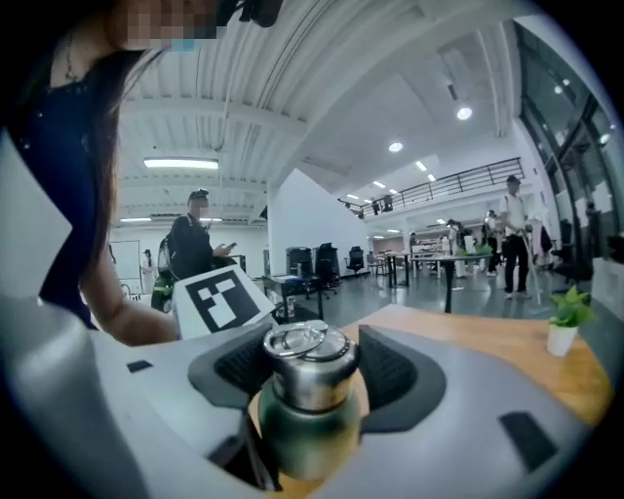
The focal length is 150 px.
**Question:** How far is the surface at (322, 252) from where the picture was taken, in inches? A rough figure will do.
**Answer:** About 119 inches from the camera.

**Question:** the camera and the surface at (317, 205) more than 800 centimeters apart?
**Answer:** no

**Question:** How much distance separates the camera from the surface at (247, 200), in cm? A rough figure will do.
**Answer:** Its depth is about 346 centimeters.

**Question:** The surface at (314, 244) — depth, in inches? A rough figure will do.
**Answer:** The surface at (314, 244) sits about 133 inches away.

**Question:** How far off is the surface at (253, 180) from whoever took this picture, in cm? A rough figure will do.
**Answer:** 270 centimeters or so.

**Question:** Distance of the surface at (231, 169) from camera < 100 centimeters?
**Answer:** no

